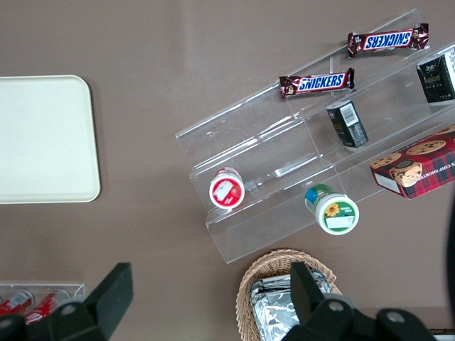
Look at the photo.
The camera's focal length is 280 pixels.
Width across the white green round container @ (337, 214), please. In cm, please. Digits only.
4.7

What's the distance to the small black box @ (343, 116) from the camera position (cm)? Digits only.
42.4

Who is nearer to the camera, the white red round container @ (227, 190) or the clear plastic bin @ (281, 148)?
white red round container

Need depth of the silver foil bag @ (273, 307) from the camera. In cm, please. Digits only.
52.3

